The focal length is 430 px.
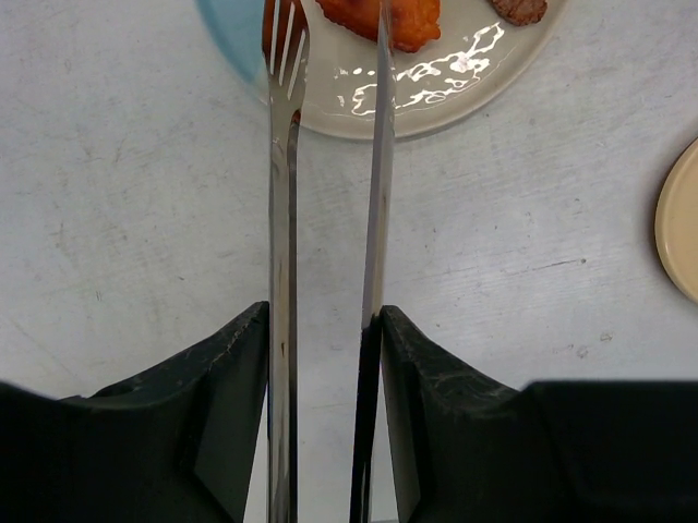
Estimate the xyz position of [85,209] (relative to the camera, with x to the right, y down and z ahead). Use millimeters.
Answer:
(-174, -38, 289)

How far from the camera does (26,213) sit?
0.297 meters

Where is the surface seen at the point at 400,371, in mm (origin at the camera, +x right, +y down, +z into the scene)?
(14, 25, 100)

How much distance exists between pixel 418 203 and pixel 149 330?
0.204 metres

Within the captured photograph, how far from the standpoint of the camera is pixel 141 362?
0.307 meters

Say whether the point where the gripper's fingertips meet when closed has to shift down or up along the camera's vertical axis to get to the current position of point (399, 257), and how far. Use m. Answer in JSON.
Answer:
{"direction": "up", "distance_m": 0.022}

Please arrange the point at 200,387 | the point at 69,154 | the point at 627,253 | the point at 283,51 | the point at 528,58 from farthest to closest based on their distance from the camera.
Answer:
the point at 69,154 → the point at 627,253 → the point at 528,58 → the point at 283,51 → the point at 200,387

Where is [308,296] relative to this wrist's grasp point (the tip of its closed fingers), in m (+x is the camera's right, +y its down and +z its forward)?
(-0.016, 0.003, 0.126)

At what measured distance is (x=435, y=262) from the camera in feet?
0.843

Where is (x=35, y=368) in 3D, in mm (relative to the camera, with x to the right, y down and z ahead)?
(-234, 79, 324)

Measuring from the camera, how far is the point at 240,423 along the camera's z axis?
0.108m

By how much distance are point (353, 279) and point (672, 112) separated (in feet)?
0.631

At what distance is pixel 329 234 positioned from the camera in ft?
0.868

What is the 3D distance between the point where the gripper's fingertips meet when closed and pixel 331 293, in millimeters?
123

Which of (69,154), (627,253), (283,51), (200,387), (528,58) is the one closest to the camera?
(200,387)

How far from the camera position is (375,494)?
297mm

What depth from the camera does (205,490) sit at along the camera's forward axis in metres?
0.082

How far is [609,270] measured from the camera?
0.242 metres

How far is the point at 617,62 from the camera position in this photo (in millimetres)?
220

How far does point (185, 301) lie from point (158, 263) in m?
0.031

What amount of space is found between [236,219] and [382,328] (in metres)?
0.162

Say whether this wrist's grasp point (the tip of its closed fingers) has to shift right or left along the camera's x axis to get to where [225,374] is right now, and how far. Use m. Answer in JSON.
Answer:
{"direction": "left", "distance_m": 0.020}

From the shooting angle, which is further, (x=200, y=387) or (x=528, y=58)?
(x=528, y=58)

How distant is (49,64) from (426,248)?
0.875 feet

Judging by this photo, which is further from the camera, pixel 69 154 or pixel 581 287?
pixel 69 154

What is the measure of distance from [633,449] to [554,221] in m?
0.236

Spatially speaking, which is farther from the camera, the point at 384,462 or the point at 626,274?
the point at 384,462
